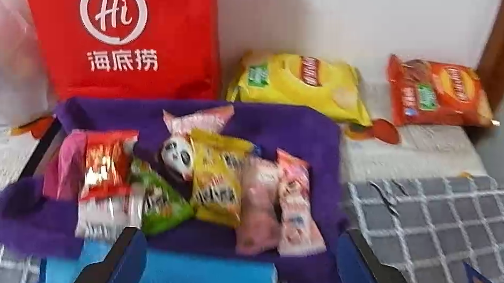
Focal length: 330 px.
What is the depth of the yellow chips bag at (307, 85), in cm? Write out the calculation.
Physical size: about 17.3 cm
Opposite edges: (237, 71), (361, 96)
Size in the image = sqrt((361 - 237)^2 + (96 - 71)^2) = 126 px
Depth = focal length * physical size / size in the image = 330 * 17.3 / 126 = 45.3 cm
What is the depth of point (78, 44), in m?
0.361
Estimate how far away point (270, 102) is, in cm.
41.3
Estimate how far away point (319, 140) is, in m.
0.367
